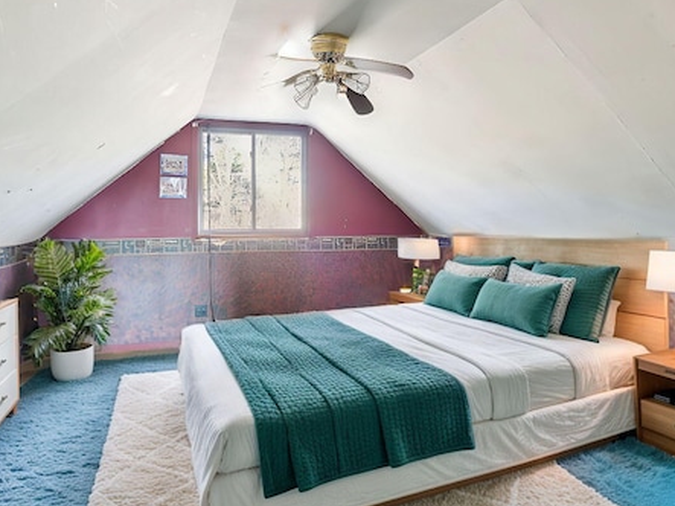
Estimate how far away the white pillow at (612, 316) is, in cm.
301.2
